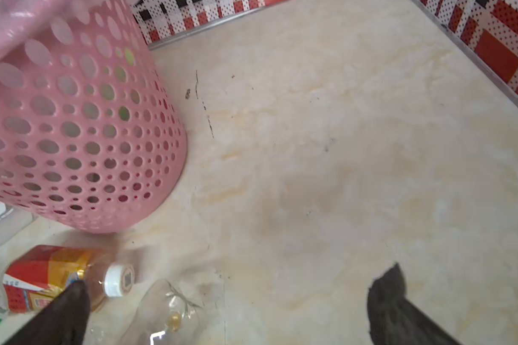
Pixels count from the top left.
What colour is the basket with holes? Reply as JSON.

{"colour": "pink"}

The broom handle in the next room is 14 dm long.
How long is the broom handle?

14 dm long.

camera to the white cap near (115, 281) distance pls
Round it.

12 inches

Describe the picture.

A pink perforated basket stands on a pale marbled surface beside a bottle with a red and yellow label and a clear plastic item, with dark gripper tips at the bottom edge.

How far left or right should I steer the arm to line up with the white cap near (115, 281)? Round it.

Left 4 inches

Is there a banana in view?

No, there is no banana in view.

